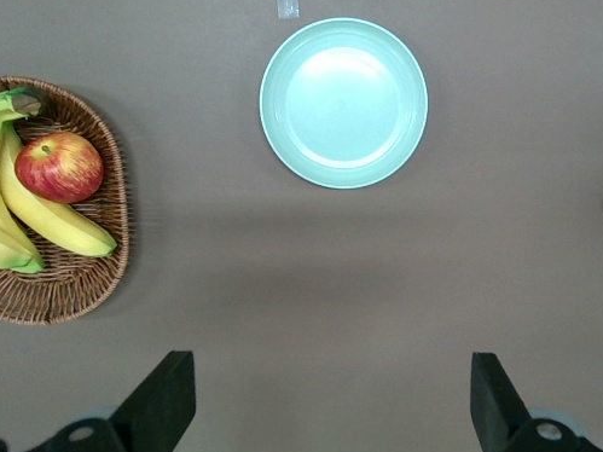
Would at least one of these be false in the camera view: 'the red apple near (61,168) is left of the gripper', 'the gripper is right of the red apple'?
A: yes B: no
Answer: B
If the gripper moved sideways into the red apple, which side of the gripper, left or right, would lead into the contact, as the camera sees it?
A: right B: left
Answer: B
